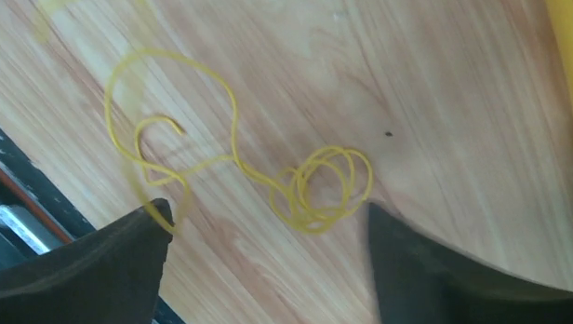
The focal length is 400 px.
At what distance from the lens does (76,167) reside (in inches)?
8.89

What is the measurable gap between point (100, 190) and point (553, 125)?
24.3cm

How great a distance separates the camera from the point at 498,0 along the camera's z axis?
6.64 inches

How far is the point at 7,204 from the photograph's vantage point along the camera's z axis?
244 mm

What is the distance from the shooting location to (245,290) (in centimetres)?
25.9

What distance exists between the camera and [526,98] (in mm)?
187

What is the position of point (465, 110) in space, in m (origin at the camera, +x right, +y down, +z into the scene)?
(0.086, -0.025, 0.192)

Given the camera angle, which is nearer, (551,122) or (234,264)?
(551,122)

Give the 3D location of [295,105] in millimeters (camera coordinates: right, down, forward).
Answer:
(4, -28, 198)

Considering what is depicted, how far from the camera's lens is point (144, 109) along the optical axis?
0.206 metres

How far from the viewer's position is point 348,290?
0.251 metres

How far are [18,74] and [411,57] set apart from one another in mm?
197

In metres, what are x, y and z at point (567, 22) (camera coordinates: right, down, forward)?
(0.100, -0.050, 0.142)

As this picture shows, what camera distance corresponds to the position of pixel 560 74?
7.11 inches

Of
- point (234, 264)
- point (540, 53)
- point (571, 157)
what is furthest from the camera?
point (234, 264)

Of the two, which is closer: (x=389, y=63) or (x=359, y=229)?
(x=389, y=63)

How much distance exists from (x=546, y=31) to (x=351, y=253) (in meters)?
0.148

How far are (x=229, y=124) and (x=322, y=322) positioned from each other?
0.150 m

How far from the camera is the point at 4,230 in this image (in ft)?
0.823

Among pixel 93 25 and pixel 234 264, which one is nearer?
pixel 93 25

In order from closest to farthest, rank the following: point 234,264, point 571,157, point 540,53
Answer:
1. point 540,53
2. point 571,157
3. point 234,264

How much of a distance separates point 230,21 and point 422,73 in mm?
92

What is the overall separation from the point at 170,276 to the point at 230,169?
9.3cm
